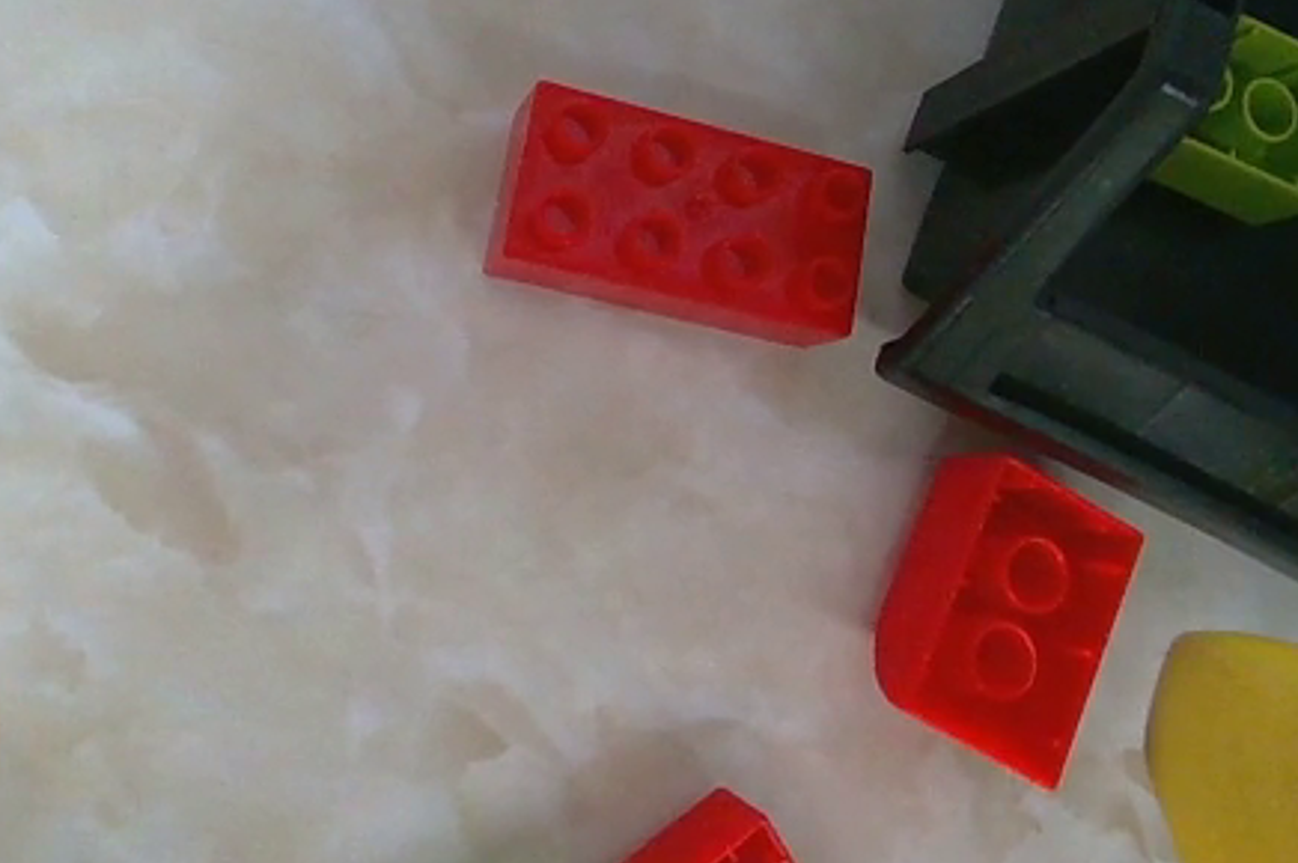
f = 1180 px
The camera is separated from the small red brick located at column 1010, row 611 by 203 millimeters.
The physical width of the small red brick located at column 1010, row 611 comes out to 37 millimeters.
